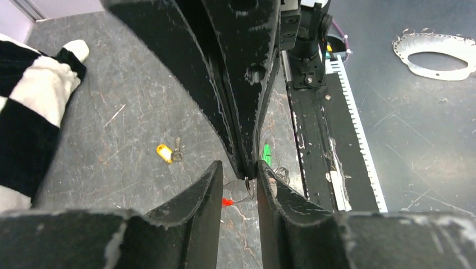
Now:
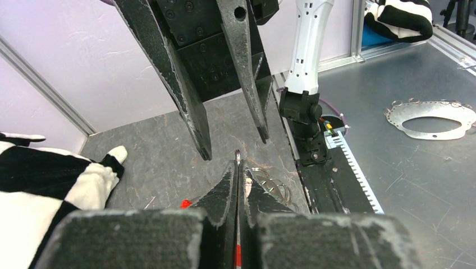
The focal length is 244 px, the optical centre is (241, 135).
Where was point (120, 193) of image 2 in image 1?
[83, 96]
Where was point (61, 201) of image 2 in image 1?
[5, 99]
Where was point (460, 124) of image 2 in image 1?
[466, 64]
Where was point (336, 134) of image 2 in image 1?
[335, 58]
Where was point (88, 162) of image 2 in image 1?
[37, 54]
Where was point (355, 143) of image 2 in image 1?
[354, 72]
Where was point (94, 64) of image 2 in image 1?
out of view
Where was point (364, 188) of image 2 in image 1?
[353, 120]
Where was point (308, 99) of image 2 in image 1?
[321, 11]
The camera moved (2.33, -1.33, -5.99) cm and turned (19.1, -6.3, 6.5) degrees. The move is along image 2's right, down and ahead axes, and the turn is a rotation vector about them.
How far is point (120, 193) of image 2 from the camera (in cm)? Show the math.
In image 1: (83, 96)
Lens distortion: small
Without the rotation = (83, 96) rotated by (-19.1, 6.3, -6.5) degrees = (118, 194)
Parallax in x = 118 - 120 = -2 px, too small to triangulate
Depth by eye ~ 66.8 cm
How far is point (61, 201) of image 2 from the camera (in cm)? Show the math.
In image 1: (5, 99)
Lens distortion: small
Without the rotation = (5, 99) rotated by (-19.1, 6.3, -6.5) degrees = (50, 205)
Parallax in x = 50 - 61 = -11 px
Pixels from centre = 50 - 241 = -191 px
Depth = (focal length * move right - pixels from centre * move ahead) / parallax = (244 * 2.33 - (-191) * (-5.99)) / (-11) = (568.52 - 1144.09) / (-11) = -575.57 / (-11) = 52.3 cm
